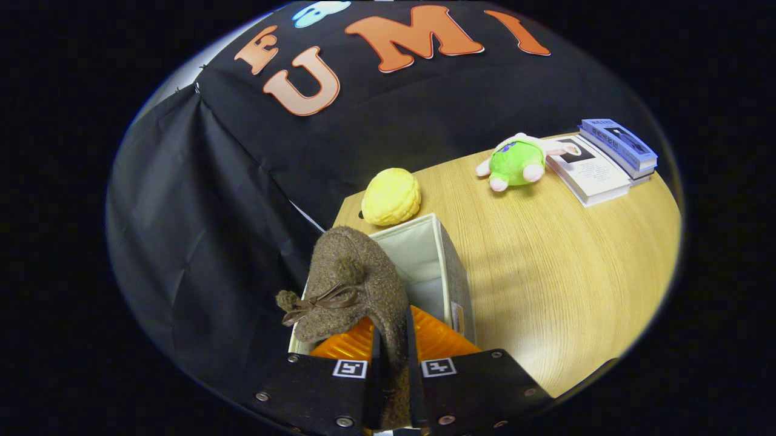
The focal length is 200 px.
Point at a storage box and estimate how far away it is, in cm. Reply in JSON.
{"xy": [416, 244], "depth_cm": 25.2}
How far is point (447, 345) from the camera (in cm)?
8.5
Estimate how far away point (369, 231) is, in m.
0.541
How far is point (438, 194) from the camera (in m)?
0.515
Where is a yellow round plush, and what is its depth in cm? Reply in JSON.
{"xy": [391, 195], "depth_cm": 44.9}
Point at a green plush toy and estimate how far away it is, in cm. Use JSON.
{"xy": [513, 165], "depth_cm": 32.7}
